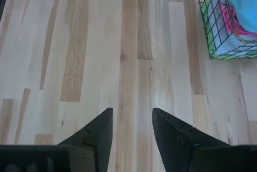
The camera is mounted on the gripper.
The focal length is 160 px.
the basket located at [224, 45] from fingertips, gripper axes: Right: 22.0cm, up: 2.3cm and forward: 24.7cm
